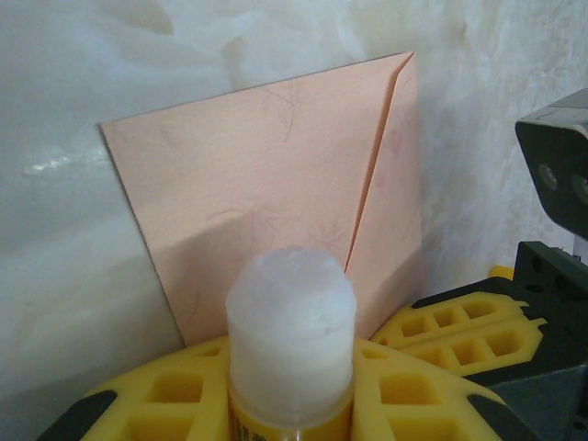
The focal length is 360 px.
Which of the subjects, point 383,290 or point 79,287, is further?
point 383,290

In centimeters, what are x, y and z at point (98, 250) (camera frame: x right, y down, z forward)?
(-3.6, 0.5, 6.9)

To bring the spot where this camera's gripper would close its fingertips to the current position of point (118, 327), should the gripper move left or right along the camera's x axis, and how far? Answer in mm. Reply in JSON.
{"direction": "left", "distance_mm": 35}

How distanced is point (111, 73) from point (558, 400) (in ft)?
0.44

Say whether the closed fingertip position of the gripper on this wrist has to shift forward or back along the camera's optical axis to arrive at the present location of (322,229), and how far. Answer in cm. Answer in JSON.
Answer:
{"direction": "forward", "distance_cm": 1.8}

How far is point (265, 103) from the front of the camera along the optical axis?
9.0cm

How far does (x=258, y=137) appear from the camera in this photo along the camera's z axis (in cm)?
9.0

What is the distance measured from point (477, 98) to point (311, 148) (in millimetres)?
134

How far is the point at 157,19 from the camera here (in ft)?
0.23

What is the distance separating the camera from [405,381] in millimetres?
73

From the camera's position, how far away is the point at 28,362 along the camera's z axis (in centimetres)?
6.3

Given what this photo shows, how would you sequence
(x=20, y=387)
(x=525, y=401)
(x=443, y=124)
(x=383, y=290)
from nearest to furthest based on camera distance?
(x=20, y=387), (x=525, y=401), (x=383, y=290), (x=443, y=124)

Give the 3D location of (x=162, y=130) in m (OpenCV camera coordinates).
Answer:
(-0.026, -0.019, 0.073)

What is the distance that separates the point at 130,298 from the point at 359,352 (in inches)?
2.02

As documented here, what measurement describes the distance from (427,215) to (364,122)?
6.6 cm

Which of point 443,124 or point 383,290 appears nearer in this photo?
point 383,290

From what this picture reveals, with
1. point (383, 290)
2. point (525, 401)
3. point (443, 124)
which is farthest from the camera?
point (443, 124)

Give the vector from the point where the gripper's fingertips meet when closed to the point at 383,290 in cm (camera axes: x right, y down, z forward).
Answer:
(3.7, -0.8, 4.8)

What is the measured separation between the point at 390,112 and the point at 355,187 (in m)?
0.03

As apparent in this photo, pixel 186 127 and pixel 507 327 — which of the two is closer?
pixel 186 127

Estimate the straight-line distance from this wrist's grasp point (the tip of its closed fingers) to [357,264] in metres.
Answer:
0.04

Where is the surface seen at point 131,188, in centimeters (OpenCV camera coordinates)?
(-3.1, -0.7, 7.1)

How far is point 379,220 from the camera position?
133mm

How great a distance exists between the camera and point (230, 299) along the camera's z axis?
2.40 inches

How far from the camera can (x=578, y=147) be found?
0.324 ft

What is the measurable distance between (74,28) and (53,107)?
14mm

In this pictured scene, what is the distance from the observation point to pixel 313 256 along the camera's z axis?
0.216ft
